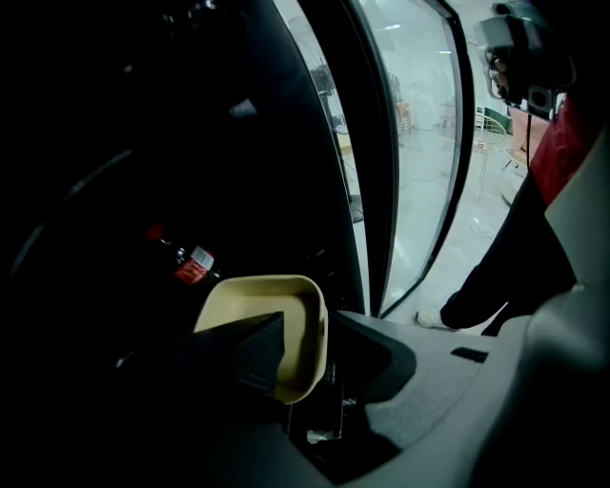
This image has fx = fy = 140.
In terms of distance to the camera, which is greater: the spot at (x=196, y=265) or the spot at (x=438, y=268)?
(A) the spot at (x=438, y=268)
(B) the spot at (x=196, y=265)
Answer: A
What is the Euclidean distance between the spot at (x=196, y=265) and the spot at (x=439, y=247)?
(A) 0.78 metres
(B) 1.22 metres
Answer: A
How far back from the spot at (x=396, y=150) is the spot at (x=428, y=308) along the optical axis?
(A) 0.52 metres
(B) 1.14 metres
Answer: A
How far from the spot at (x=396, y=150) is the spot at (x=190, y=275)?
(A) 0.64 metres
(B) 0.30 metres
Answer: B
Need the farther of the spot at (x=190, y=275) and the spot at (x=439, y=247) from the camera.
(A) the spot at (x=439, y=247)
(B) the spot at (x=190, y=275)
Answer: A
Distance of the spot at (x=189, y=279) from the lens?
(A) 0.34 metres
(B) 0.17 metres
Answer: B
